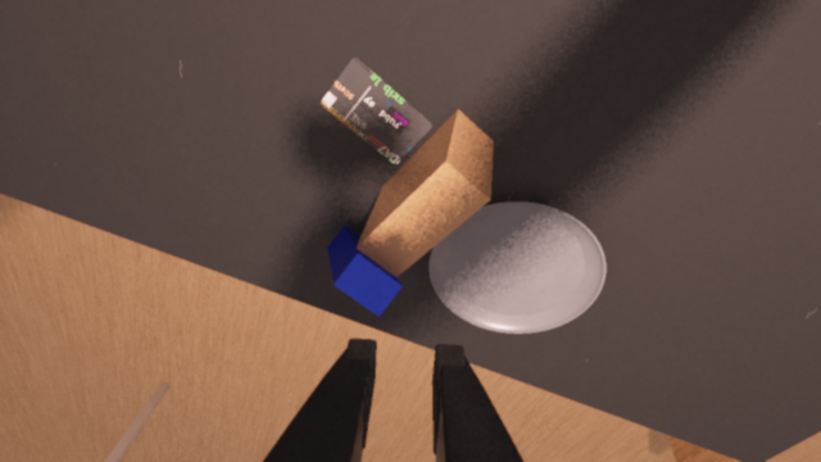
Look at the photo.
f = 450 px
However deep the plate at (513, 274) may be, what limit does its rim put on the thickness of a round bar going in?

around 16.8 cm

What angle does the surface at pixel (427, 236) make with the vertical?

around 90 deg

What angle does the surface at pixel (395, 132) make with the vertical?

around 90 deg

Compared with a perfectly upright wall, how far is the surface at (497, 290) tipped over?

around 90 deg

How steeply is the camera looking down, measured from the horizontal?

around 53 deg

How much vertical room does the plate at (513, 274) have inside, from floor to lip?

around 1.0 cm

